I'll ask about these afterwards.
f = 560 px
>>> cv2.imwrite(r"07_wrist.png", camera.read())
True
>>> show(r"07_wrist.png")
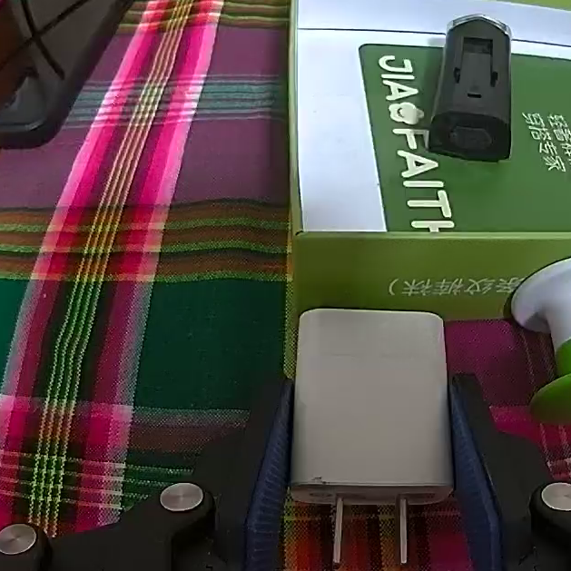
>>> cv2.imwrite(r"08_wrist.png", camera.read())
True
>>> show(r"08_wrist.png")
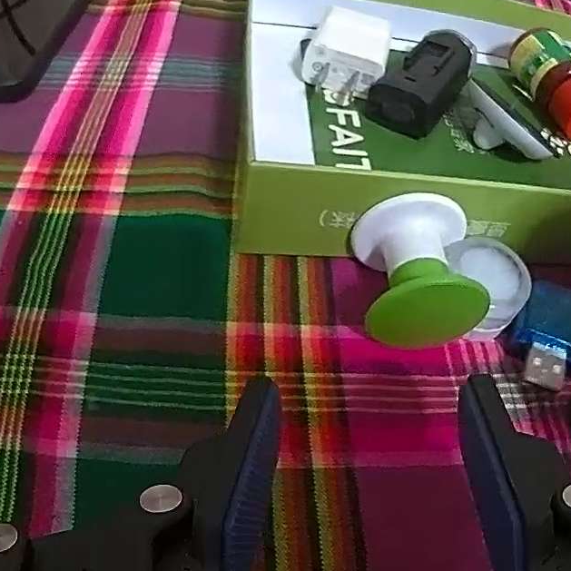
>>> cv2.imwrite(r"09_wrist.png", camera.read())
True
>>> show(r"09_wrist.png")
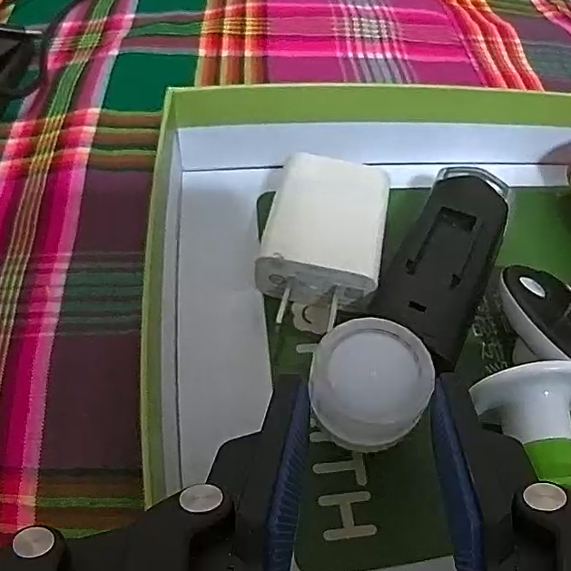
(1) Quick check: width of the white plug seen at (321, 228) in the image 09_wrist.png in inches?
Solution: 1.2 in
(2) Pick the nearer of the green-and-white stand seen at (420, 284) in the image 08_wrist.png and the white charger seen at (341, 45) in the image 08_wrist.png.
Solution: The green-and-white stand
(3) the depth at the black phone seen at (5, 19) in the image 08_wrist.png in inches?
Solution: 8.0 in
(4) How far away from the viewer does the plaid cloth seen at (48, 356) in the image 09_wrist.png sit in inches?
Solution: 5.3 in
